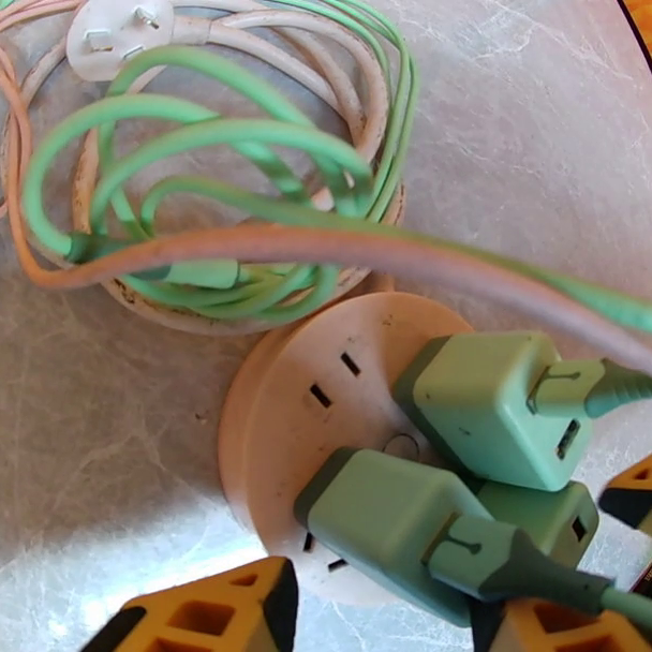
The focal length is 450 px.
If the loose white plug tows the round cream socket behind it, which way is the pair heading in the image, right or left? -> left
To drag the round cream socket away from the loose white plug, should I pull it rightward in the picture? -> yes
